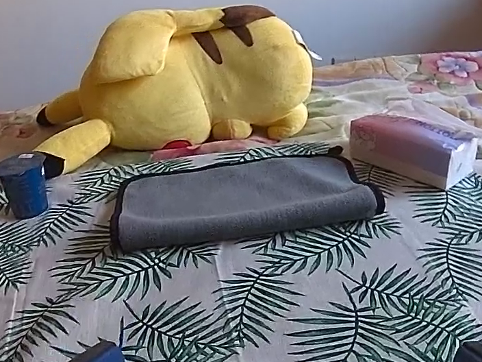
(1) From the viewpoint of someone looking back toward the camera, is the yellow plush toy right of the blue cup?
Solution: No
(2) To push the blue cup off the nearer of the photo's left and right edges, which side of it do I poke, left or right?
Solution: Right
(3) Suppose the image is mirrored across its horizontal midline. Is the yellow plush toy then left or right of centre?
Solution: Left
